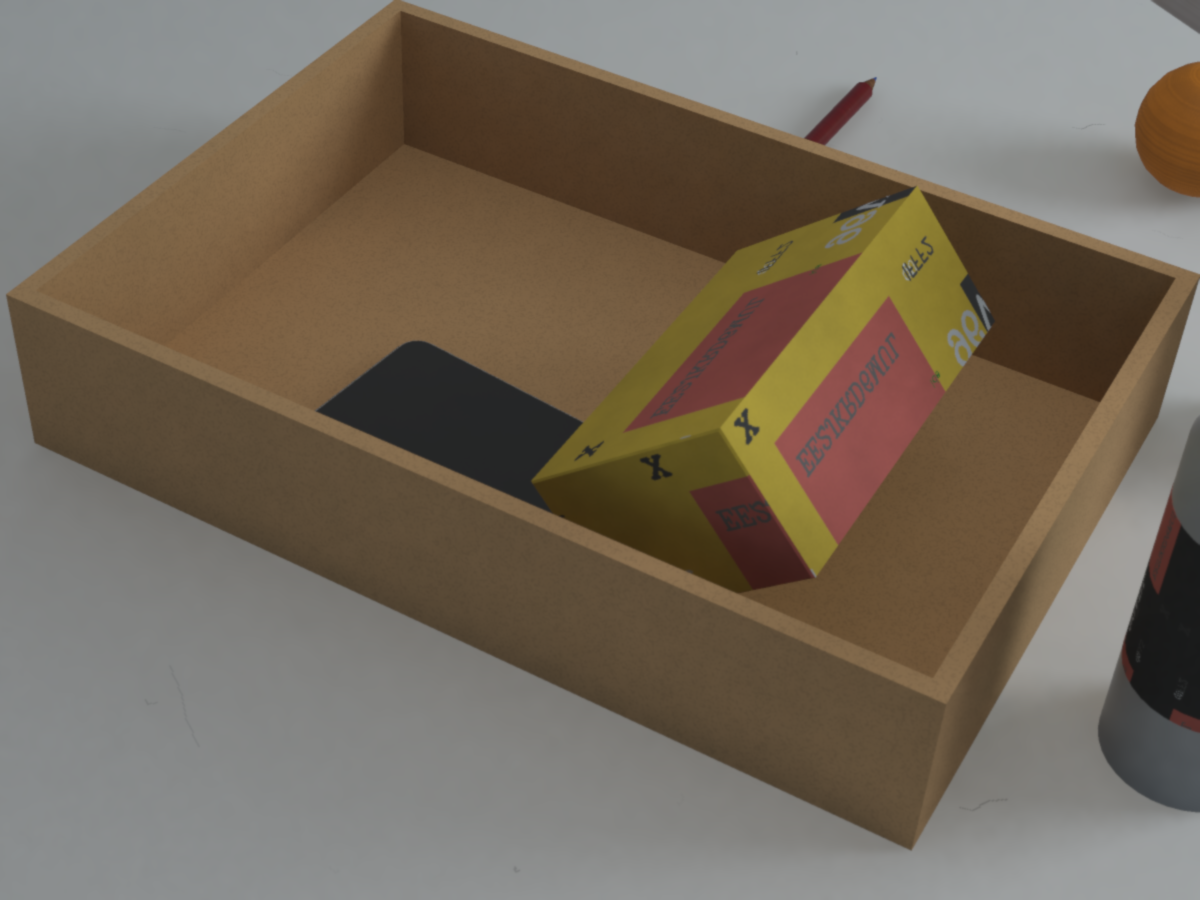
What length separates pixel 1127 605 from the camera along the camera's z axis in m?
0.778

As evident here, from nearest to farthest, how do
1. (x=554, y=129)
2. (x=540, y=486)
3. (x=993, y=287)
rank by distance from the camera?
1. (x=540, y=486)
2. (x=993, y=287)
3. (x=554, y=129)

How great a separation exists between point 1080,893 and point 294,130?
1.503 ft

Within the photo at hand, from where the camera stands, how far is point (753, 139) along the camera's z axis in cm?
87.2

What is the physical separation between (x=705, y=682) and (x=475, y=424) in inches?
7.02

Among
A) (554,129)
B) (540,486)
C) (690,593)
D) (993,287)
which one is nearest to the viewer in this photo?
(690,593)

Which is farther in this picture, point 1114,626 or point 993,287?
point 993,287

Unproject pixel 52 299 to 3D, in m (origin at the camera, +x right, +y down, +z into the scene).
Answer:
(-0.204, -0.056, 0.767)

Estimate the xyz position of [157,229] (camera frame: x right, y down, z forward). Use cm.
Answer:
(-17.8, -8.9, 82.6)

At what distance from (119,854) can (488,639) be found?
0.490 feet

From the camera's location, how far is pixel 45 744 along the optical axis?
0.707m

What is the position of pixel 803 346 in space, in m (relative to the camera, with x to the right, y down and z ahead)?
(0.070, -0.036, 0.711)

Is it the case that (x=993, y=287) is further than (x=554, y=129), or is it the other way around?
(x=554, y=129)

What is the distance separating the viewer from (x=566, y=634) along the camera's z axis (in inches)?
28.17

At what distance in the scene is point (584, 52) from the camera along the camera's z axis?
105.3 cm

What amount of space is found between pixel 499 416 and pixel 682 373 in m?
0.108

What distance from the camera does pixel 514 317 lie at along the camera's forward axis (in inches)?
34.87

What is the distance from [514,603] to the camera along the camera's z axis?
0.720 m

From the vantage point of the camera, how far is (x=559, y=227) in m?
0.935

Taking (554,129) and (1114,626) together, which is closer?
(1114,626)

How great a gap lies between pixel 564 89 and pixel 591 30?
0.560ft

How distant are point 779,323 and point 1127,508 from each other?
18.3cm

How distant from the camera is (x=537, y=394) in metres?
0.849
